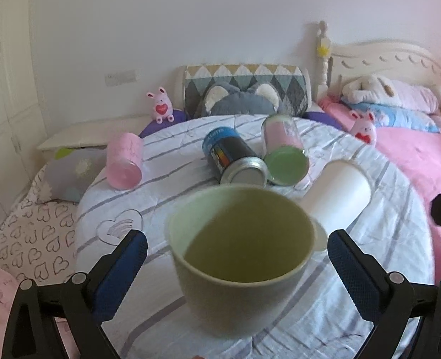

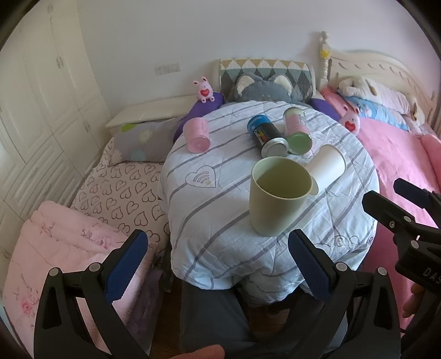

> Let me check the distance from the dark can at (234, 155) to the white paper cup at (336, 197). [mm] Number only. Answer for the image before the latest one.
134
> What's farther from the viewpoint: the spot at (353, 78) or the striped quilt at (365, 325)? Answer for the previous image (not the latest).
spot at (353, 78)
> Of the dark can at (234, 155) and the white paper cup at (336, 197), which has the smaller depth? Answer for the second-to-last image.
white paper cup
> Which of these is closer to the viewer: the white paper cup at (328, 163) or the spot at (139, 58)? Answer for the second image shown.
white paper cup at (328, 163)
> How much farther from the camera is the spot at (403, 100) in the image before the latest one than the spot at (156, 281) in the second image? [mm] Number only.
352
